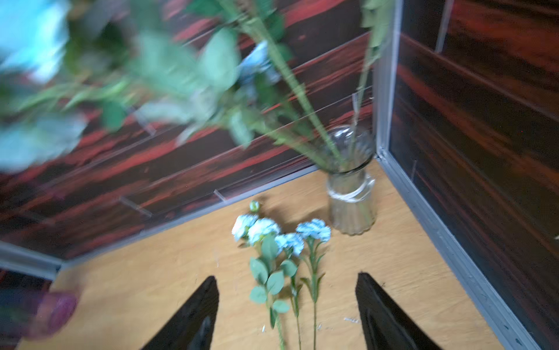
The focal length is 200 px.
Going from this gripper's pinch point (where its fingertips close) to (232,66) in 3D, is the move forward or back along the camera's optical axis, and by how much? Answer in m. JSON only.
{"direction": "forward", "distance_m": 0.091}

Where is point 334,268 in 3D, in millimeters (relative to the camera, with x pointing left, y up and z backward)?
(-106, -180, -400)

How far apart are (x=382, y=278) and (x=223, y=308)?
13.22 inches

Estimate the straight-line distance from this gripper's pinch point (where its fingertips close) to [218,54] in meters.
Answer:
0.185

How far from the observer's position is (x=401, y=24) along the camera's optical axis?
349 millimetres

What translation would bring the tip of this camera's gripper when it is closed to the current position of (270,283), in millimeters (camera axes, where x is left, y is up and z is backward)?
(25, -151, -289)

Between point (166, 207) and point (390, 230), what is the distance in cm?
62.2

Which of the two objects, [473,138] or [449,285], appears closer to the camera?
[473,138]

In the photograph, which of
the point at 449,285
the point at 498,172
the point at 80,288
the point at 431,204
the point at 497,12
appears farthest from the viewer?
the point at 80,288

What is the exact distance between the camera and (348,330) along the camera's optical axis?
0.337 meters

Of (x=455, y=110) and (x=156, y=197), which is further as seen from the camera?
(x=156, y=197)

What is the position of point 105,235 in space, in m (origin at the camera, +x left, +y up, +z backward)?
(0.592, -0.193, -0.652)

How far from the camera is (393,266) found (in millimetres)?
367

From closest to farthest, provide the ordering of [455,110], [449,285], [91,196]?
[455,110], [449,285], [91,196]

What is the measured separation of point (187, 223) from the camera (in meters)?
0.618

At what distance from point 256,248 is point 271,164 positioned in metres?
0.215

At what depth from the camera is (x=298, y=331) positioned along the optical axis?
36.1cm

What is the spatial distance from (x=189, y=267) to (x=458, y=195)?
2.036 feet

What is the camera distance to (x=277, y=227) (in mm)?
440

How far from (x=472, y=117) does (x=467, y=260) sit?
0.259 meters

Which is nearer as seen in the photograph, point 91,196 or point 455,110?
point 455,110

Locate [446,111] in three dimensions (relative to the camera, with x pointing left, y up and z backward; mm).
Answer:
(-262, 92, -312)

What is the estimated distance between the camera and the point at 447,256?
1.177 feet

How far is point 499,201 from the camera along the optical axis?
0.904 ft

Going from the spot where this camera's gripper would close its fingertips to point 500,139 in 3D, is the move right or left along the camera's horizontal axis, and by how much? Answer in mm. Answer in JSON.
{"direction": "right", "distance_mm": 272}

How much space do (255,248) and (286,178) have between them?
20.8 centimetres

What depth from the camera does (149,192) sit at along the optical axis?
21.94 inches
